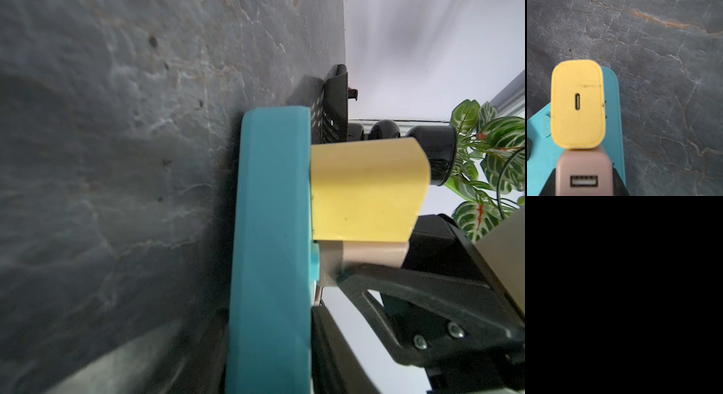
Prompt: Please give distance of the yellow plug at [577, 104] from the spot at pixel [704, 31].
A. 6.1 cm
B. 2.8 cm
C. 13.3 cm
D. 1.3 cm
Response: C. 13.3 cm

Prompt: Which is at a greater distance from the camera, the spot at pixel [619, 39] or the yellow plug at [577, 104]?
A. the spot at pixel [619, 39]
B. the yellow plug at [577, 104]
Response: A. the spot at pixel [619, 39]

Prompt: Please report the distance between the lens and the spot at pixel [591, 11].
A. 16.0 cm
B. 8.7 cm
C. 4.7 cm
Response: A. 16.0 cm

